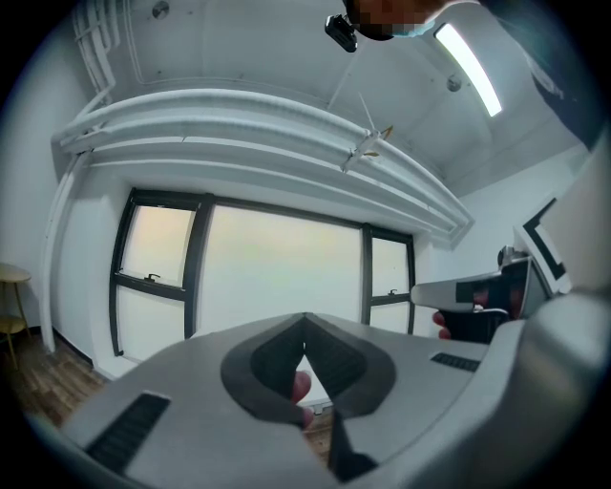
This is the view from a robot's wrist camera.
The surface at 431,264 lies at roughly 151.9 centimetres from the camera.
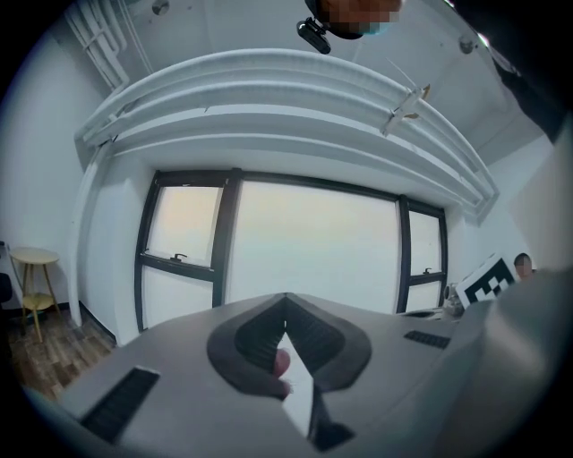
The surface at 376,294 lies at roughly 102.2 centimetres from the camera.
